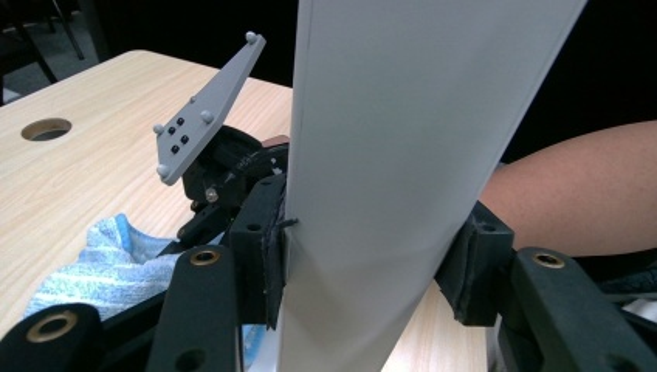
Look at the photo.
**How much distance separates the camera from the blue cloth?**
214 mm

